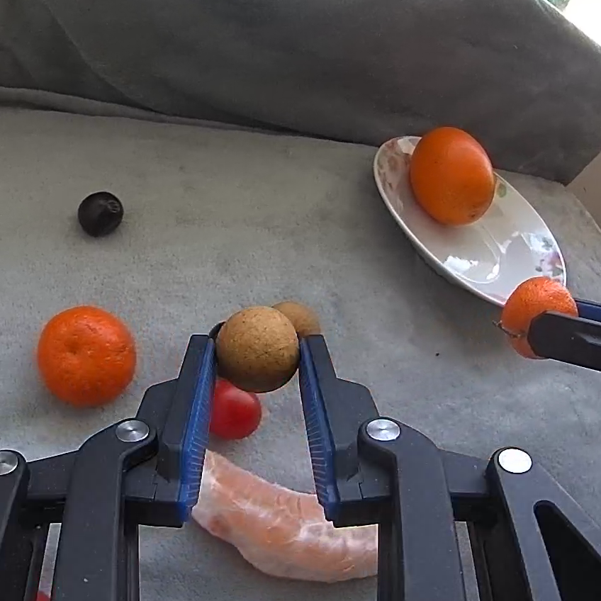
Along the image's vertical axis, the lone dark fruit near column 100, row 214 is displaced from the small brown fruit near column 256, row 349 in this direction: up.
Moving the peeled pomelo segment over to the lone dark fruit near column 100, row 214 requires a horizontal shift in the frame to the left.
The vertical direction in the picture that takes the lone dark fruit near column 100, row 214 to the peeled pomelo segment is down.
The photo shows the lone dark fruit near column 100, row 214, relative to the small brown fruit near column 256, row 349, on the left.
